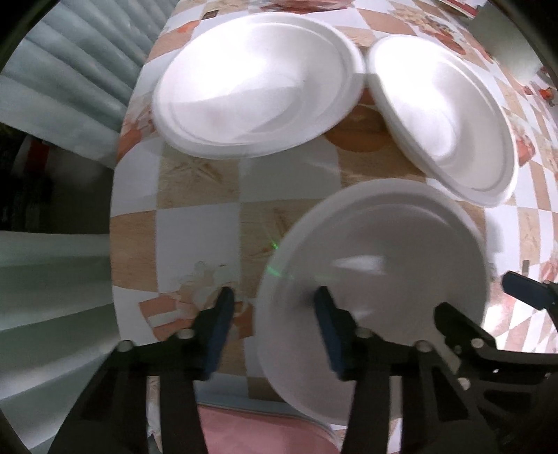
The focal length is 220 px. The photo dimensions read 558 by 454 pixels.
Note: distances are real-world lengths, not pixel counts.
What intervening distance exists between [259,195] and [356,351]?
135 mm

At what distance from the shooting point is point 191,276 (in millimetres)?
178

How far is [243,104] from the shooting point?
17.3 centimetres

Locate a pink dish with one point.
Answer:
(265, 433)

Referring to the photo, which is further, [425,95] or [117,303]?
[117,303]

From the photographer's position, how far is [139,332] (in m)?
0.18

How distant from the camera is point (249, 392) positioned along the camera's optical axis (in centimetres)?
17.1

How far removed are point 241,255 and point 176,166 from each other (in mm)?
106

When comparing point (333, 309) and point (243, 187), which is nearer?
point (333, 309)

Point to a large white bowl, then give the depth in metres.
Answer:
[257, 87], 0.172 metres

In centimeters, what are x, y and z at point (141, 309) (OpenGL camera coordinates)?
(-13.9, -7.4, -18.4)

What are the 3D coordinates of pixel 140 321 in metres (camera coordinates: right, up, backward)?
(-0.143, -0.088, -0.184)

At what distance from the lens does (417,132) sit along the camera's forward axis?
0.15m

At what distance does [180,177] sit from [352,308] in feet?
0.60

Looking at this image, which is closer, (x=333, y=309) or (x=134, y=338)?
(x=333, y=309)

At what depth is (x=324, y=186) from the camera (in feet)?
0.55

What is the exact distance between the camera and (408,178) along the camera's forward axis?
0.515ft

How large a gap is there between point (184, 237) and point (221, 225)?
1.47 inches

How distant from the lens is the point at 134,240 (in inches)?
7.33
